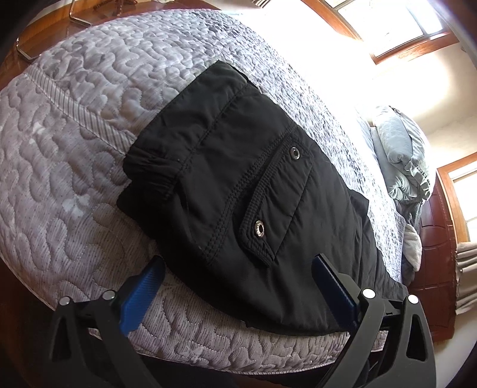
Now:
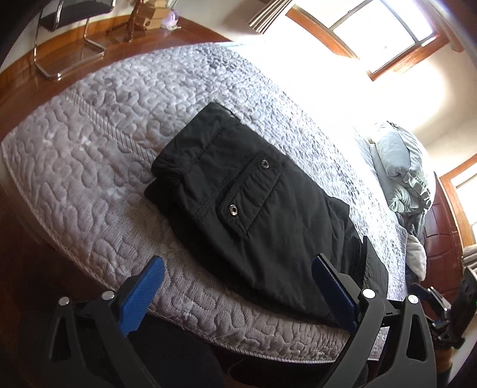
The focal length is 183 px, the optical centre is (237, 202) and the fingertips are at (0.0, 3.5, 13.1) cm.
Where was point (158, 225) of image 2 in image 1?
[142, 252]
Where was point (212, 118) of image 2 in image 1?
[221, 81]
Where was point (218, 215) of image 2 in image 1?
[239, 241]
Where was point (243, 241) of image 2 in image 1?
[270, 270]
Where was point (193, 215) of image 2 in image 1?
[202, 252]
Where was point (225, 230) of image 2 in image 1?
[248, 260]
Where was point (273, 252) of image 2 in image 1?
[304, 276]
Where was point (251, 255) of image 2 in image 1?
[280, 286]
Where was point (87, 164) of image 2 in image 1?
[37, 163]
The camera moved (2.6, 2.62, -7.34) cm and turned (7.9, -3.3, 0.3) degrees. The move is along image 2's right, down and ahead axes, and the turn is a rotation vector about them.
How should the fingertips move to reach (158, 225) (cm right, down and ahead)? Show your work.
Match in image 1: (142, 252)
Lens distortion: large, but it has little effect on this depth
Without the rotation = (142, 252) rotated by (-7.9, 3.3, -0.3) degrees = (151, 279)
Disparity in y = 279 - 225 = 54 px
Pixels from centre = 279 - 202 = 77 px
Depth = (focal length · move down - pixels from centre · move ahead) / disparity = (183 · 2.62 - 77 · (-7.34)) / 54 = (479.46 - (-565.18)) / 54 = 1044.64 / 54 = 19.3 cm
Right of the camera ≈ -9.0 cm
Down from the camera ≈ 2.6 cm
From the fingertips = (right, down, depth) - fingertips = (-9.0, 2.6, 19.3) - (0.0, 3.5, 13.1) = (-9.0, -0.9, 6.2) cm
Between the fingers? no
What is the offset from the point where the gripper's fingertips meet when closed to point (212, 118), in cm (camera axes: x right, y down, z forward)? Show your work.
Match in image 1: (221, 81)
Lens distortion: large, but it has little effect on this depth
Without the rotation = (221, 81) rotated by (-7.9, 3.3, -0.3) degrees = (232, 115)
Disparity in x = 232 - 212 = 20 px
Pixels from centre = 232 - 237 = -5 px
Depth = (focal length · move right - pixels from centre · move ahead) / disparity = (183 · 2.6 - (-5) · (-7.34)) / 20 = (475.8 - 36.7) / 20 = 439.1 / 20 = 22.0 cm
Right of the camera ≈ -3.3 cm
Down from the camera ≈ -11.1 cm
From the fingertips = (right, down, depth) - fingertips = (-3.3, -11.1, 22.0) - (0.0, 3.5, 13.1) = (-3.3, -14.6, 8.9) cm
Between the fingers? no
